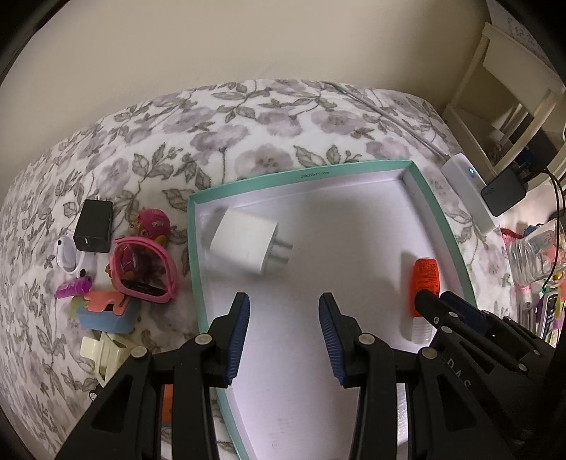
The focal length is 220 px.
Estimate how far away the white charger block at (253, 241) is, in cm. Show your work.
Actual size ≈ 4.1 cm
Edge pixels: (242, 266), (265, 217)
Size in pixels = √((265 - 242)² + (266 - 217)²) = 54 px
Distance = focal length · actual size / size in pixels = 220 · 4.1 / 54 = 16.7 cm
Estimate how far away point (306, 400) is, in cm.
13.7
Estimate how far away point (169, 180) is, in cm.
21.3
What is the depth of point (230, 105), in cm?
26.4
